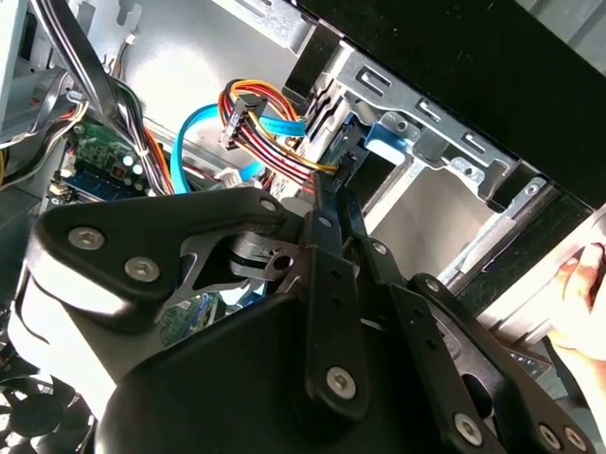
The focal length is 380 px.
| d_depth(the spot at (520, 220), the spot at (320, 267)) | 6 cm. |
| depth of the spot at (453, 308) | 11 cm. |
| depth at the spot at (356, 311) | 8 cm. |
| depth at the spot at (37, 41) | 27 cm. |
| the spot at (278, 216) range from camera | 11 cm. |
